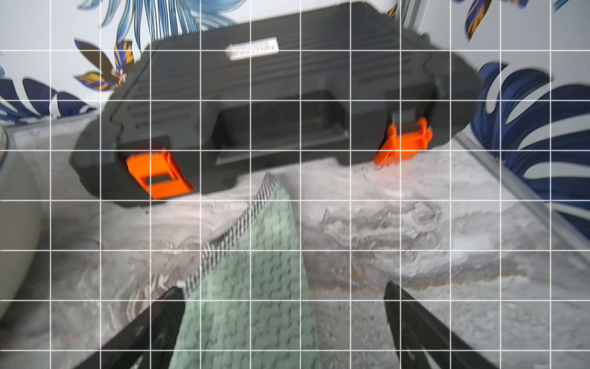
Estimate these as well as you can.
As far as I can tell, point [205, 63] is 9.9 inches from the camera.
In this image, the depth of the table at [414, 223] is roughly 7.1 inches.
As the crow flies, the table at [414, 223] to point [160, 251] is 9.1 inches.
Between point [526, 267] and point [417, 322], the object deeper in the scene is point [526, 267].
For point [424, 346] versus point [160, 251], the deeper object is point [160, 251].
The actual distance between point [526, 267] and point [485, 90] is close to 8.8 inches.
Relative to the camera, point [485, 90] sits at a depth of 10.6 inches.
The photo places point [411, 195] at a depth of 7.8 inches.
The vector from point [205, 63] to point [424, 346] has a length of 11.7 inches.
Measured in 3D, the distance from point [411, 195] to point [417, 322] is 5.8 inches.
